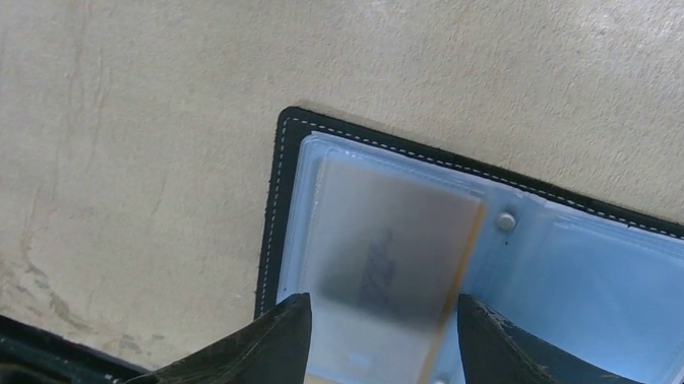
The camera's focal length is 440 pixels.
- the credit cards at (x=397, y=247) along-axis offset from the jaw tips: 1.8 cm
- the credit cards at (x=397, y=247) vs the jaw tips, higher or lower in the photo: higher
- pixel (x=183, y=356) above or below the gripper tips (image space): below
